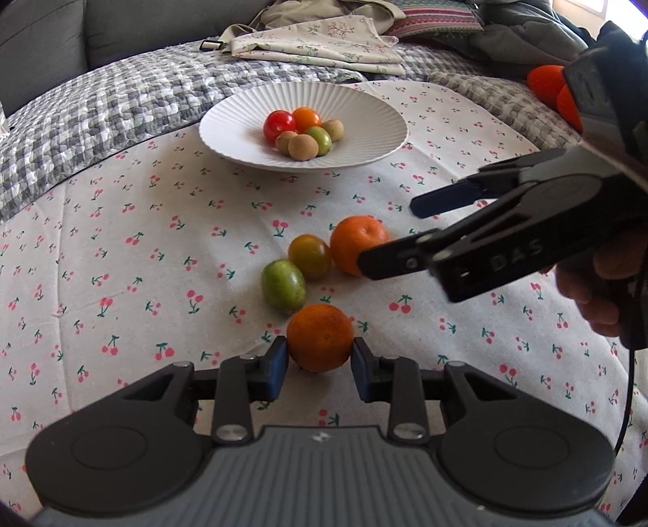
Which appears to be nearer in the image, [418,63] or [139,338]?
[139,338]

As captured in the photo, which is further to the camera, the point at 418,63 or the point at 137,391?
the point at 418,63

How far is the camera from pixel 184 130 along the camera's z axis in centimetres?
32.3

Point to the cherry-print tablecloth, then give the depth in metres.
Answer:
(122, 251), 0.213 metres

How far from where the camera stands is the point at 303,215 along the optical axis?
24.3cm

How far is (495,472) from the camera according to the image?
4.3 cm

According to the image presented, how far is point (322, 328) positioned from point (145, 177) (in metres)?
0.26

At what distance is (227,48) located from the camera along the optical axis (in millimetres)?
412

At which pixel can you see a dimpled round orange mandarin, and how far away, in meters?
[320, 339], 0.134 meters

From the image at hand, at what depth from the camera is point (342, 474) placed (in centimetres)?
4.8

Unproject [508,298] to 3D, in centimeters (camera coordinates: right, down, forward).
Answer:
(14.6, 2.0, 20.2)

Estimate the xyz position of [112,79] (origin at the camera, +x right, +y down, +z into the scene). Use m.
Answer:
(-0.382, -0.354, 0.368)

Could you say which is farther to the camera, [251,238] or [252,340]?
[251,238]

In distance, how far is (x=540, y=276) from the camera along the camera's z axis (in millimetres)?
217

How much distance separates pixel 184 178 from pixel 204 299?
0.475 feet

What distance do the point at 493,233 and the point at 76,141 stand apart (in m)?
0.44

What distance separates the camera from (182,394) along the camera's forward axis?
2.86 inches

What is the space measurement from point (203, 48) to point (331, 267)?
1.895 ft

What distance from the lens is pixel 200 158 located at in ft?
0.95

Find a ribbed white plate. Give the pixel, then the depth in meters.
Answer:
[365,118], 0.311 meters
